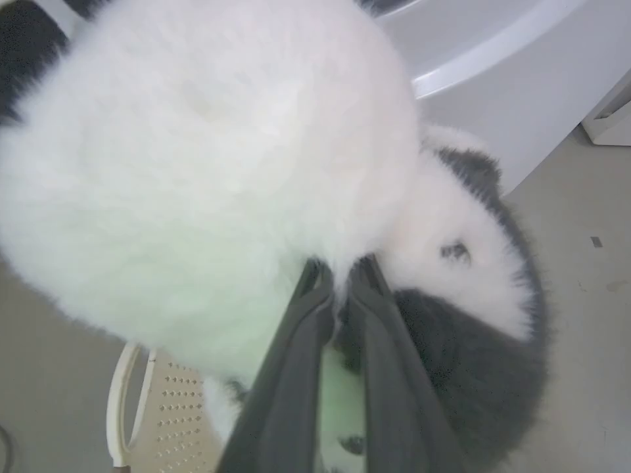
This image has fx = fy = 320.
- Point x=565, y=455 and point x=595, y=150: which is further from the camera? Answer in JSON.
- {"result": "point x=595, y=150"}
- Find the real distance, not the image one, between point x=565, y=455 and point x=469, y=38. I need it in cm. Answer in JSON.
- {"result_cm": 49.7}
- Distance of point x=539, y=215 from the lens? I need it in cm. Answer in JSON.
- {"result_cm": 52.2}
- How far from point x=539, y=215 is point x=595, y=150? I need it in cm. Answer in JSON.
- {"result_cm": 23.4}
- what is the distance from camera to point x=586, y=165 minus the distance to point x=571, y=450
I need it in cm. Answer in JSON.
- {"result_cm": 19.8}
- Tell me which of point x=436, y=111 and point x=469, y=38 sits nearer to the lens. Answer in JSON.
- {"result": "point x=469, y=38"}
